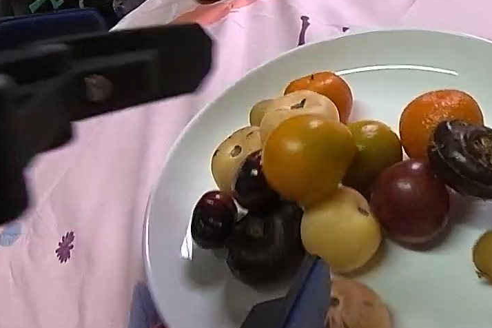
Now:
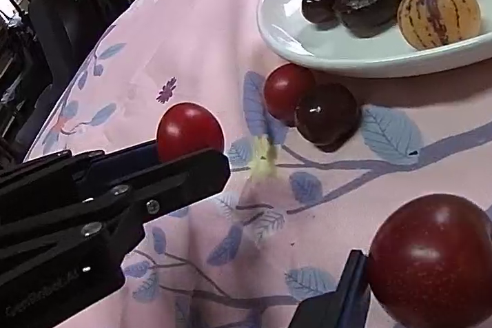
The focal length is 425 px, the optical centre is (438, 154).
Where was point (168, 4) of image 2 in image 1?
hidden
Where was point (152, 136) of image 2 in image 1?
[49, 306]
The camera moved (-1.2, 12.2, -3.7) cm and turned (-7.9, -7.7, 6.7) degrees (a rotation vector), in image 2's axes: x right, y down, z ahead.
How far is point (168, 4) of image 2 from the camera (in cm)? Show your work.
In image 1: hidden, so can't triangulate
Estimated depth ≈ 43.1 cm
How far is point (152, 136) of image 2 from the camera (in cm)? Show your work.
In image 1: (49, 306)
Lens distortion: too large to triangulate
Estimated depth ≈ 27.5 cm
